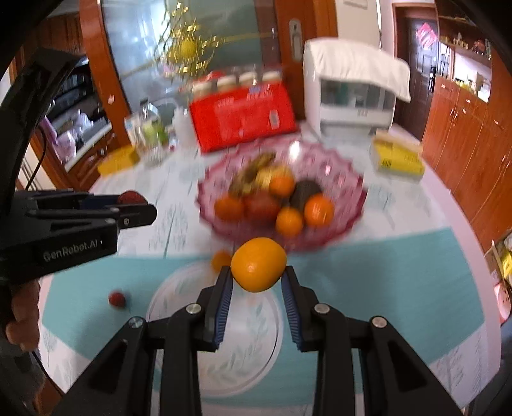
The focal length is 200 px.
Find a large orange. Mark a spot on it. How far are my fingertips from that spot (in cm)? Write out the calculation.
Where the fingertips would meet: at (258, 273), depth ≈ 12.9 cm
Large orange: at (319, 210), depth ≈ 26.1 cm
Forward = object depth - fingertip depth = 26.1 - 12.9 = 13.2 cm
Right of the fingertips ≈ 8.5 cm
Down from the fingertips ≈ -5.0 cm
Distance = √(forward² + right² + down²) = √(13.2² + 8.5² + (-5.0)²) = 16.5 cm
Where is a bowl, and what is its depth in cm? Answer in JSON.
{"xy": [310, 161], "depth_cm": 37.7}
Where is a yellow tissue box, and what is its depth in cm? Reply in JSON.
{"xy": [123, 158], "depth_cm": 53.7}
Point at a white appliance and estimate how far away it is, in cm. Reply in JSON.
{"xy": [354, 90], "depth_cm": 37.6}
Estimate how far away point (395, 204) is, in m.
0.327
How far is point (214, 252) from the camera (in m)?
0.311
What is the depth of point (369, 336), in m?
0.061
